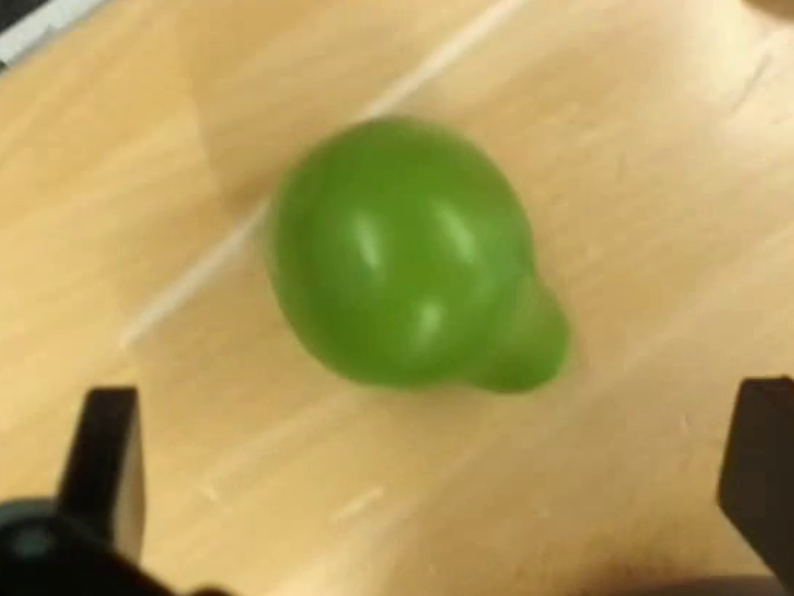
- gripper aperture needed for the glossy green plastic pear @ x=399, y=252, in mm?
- 61 mm
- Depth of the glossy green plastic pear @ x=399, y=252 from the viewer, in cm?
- 22.9 cm
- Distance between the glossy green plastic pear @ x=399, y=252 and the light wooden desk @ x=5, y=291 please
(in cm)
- 11.7 cm
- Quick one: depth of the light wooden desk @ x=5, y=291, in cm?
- 28.8 cm
